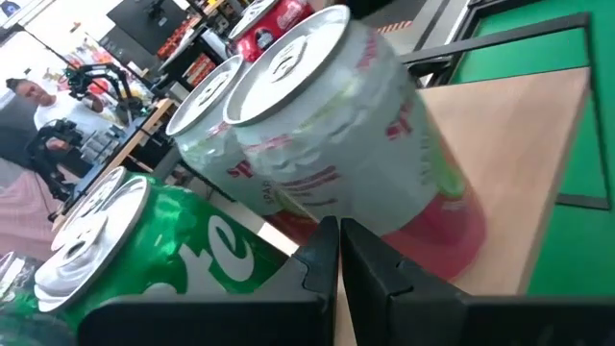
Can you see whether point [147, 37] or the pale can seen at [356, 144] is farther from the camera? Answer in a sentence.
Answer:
From the camera's viewpoint, the farther of point [147, 37] and the pale can seen at [356, 144] is point [147, 37].
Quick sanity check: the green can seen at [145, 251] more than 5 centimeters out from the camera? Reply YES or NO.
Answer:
YES
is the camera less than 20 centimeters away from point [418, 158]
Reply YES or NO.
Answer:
YES
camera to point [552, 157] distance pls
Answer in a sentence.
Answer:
The estimated depth of point [552, 157] from the camera is 15.2 centimeters.
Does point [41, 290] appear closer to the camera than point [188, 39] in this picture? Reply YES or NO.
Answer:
YES
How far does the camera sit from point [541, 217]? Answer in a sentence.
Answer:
From the viewpoint of this photo, point [541, 217] is 13.9 centimeters away.
